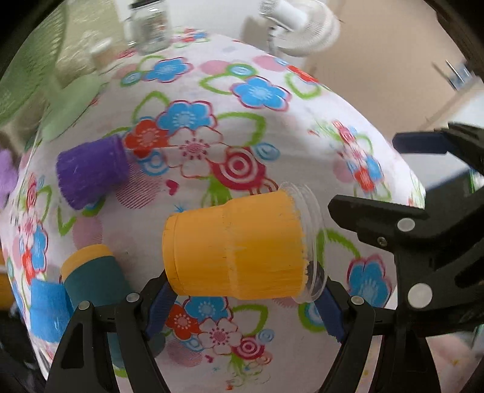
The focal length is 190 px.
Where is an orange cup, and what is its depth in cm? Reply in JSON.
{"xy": [236, 245], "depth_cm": 8.5}
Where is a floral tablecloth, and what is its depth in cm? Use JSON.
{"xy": [272, 145], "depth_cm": 20.5}
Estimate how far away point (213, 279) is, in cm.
8.7
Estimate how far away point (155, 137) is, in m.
0.196
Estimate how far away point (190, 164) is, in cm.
19.1
